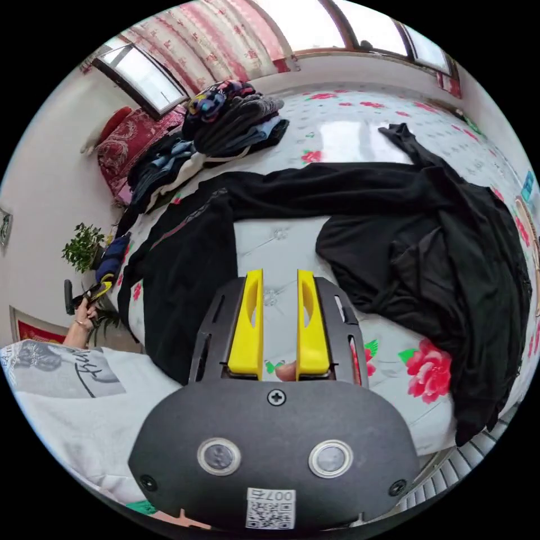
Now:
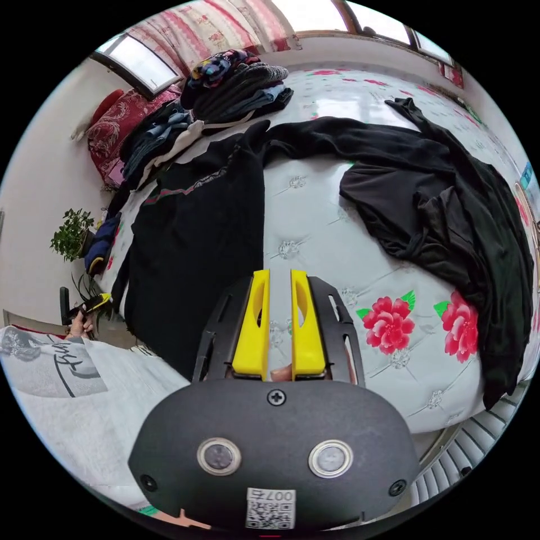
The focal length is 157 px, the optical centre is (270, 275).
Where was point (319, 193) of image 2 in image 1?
[298, 247]
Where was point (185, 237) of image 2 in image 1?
[186, 276]
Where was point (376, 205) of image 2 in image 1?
[346, 261]
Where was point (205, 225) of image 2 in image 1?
[203, 268]
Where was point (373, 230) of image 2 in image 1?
[342, 284]
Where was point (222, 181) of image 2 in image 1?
[218, 227]
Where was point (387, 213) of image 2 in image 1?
[356, 269]
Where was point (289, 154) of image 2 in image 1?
[276, 204]
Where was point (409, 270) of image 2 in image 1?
[374, 321]
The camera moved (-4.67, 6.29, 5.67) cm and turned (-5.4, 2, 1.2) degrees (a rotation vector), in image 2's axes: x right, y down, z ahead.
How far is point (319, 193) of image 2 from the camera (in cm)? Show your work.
In image 1: (298, 247)
Lens distortion: too large to triangulate
Estimated depth ~ 26.9 cm
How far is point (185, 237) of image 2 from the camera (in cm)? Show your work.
In image 1: (186, 276)
Lens distortion: too large to triangulate
Estimated depth ~ 34.6 cm
